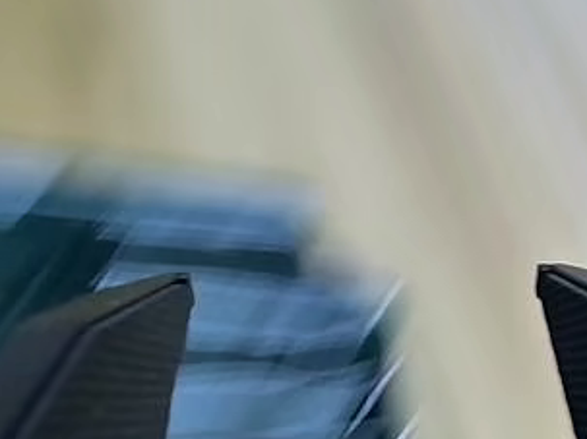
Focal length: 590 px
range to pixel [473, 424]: 18.9 centimeters.
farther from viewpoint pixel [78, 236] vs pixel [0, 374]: Pixel [78, 236].
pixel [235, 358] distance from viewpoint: 17.2 centimeters.
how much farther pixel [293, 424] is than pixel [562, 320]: 8.2 centimeters.
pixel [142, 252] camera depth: 17.9 centimeters.
